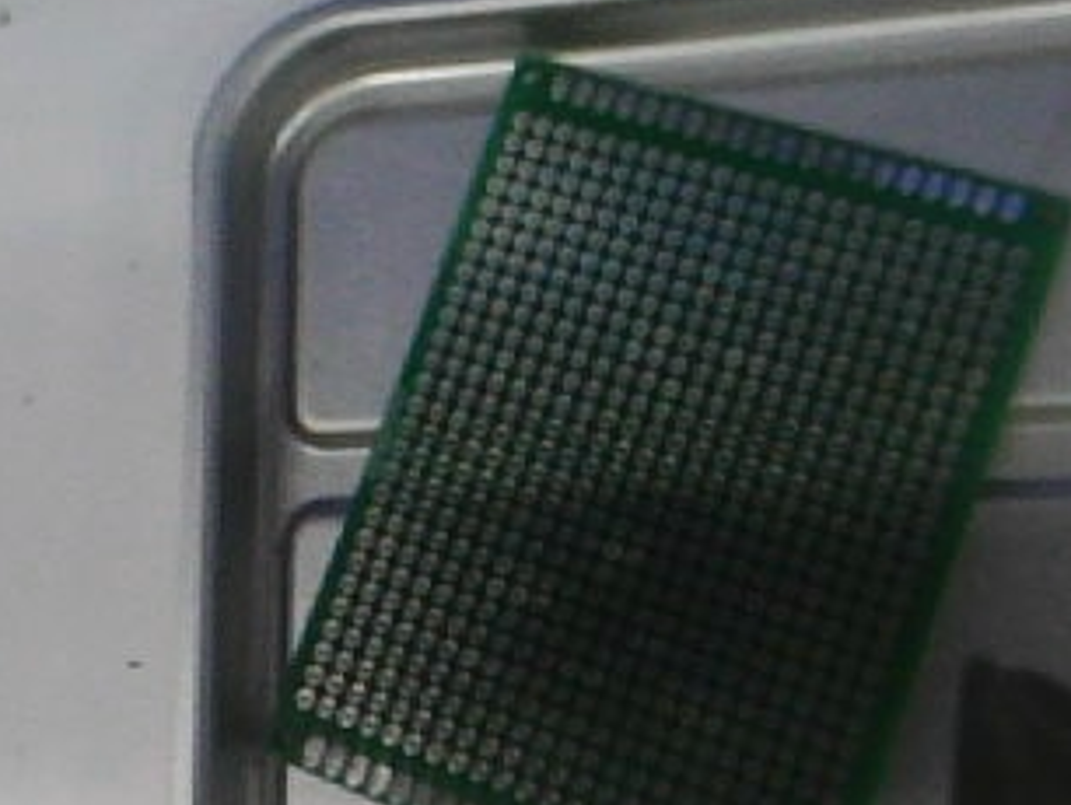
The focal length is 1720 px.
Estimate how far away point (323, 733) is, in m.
0.18
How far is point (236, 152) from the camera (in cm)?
19.5
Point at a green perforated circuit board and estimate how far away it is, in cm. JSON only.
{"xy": [614, 638], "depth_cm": 17.7}
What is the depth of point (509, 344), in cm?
18.6
